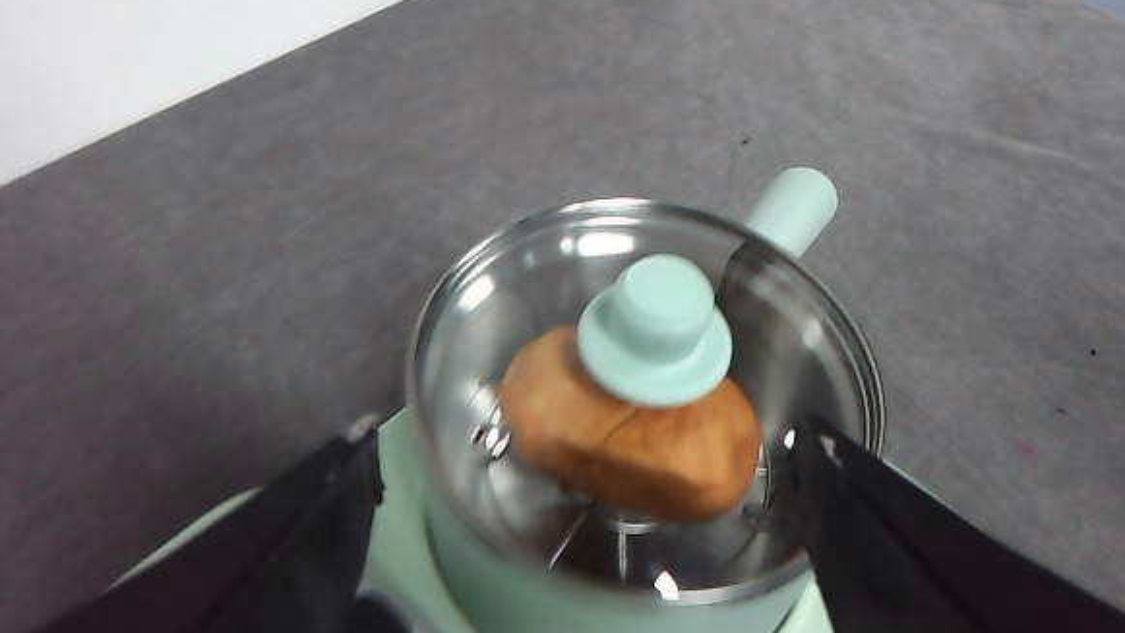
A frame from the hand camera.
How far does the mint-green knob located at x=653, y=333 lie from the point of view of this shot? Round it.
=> 27 cm
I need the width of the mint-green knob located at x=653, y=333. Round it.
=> 4 cm
